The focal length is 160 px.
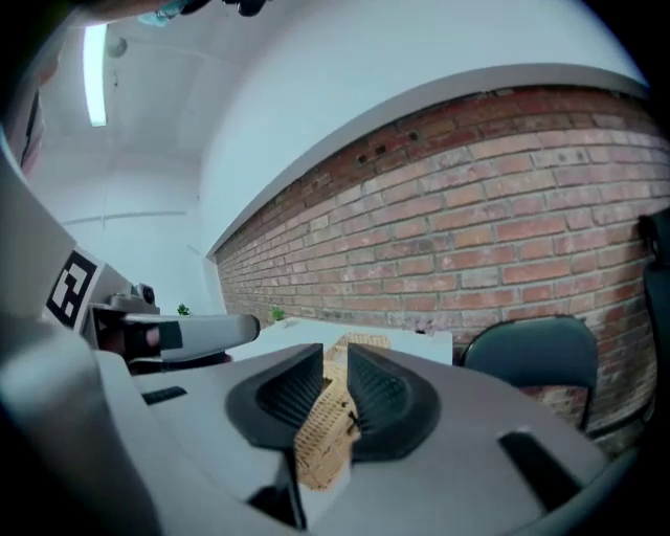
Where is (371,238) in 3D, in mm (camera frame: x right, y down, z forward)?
(123, -91, 529)

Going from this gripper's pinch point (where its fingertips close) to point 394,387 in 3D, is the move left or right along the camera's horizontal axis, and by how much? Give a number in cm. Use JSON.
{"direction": "right", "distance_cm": 3.6}

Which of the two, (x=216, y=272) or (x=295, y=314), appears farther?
(x=216, y=272)

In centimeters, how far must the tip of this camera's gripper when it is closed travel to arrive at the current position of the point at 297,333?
59.8

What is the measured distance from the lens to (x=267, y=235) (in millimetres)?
935

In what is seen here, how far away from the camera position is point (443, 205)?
0.378 metres

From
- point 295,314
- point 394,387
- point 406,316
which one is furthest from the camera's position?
point 295,314

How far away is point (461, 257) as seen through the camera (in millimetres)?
368

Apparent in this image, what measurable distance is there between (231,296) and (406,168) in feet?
6.427

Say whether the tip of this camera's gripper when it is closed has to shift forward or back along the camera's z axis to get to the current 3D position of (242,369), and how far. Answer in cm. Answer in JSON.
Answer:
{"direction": "back", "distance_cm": 4.4}

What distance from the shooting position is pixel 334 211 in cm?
60.8

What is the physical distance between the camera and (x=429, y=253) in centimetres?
42.1

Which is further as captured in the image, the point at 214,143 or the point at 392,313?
the point at 214,143

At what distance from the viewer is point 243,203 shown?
31.94 inches

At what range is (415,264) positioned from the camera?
45.1cm

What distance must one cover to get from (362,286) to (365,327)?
16.4 cm

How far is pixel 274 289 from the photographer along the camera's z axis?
95.6cm

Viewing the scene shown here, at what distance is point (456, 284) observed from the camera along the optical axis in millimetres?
382

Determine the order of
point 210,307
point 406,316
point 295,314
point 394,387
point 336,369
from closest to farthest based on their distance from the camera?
1. point 394,387
2. point 336,369
3. point 406,316
4. point 295,314
5. point 210,307

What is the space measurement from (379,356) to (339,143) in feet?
1.988

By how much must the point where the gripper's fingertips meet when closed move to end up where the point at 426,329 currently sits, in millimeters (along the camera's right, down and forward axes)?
(240, 112, 247)

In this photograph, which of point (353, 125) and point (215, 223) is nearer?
point (353, 125)

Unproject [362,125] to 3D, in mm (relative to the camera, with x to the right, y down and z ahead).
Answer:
(84, -425, 385)

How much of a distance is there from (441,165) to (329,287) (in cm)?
59.3

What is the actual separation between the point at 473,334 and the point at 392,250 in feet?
1.197

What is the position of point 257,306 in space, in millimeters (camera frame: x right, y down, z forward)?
(-627, 335, 1172)

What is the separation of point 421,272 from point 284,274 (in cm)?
69.6
